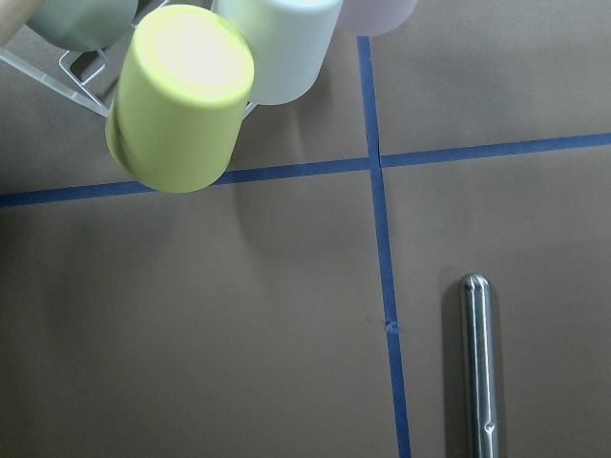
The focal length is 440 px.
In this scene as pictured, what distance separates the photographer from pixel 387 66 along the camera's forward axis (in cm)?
35.7

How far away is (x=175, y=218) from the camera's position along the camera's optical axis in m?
0.354

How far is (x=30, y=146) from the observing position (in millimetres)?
349

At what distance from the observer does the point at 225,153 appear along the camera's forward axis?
25.1cm

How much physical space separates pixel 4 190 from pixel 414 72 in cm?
34.0

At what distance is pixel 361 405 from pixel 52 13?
343mm

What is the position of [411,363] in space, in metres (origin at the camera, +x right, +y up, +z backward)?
(0.087, -0.108, -0.363)

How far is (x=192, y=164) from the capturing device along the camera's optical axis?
239mm

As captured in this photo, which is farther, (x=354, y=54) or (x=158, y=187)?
(x=354, y=54)

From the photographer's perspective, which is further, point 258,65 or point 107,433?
point 107,433

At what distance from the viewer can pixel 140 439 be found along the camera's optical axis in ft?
1.172

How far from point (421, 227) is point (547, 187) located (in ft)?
0.358

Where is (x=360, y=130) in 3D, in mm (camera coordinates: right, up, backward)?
(44, 82, -357)

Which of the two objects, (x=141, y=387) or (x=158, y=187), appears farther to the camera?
(x=141, y=387)

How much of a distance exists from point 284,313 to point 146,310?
0.110m

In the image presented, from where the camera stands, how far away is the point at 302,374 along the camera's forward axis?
0.360 meters

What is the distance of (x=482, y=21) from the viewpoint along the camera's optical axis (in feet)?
1.176

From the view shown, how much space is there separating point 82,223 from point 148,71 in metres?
0.201

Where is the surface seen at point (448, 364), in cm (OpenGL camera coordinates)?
(11.7, -10.9, -36.4)

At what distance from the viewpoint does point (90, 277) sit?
0.353 meters

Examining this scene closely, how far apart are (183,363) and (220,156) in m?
0.190
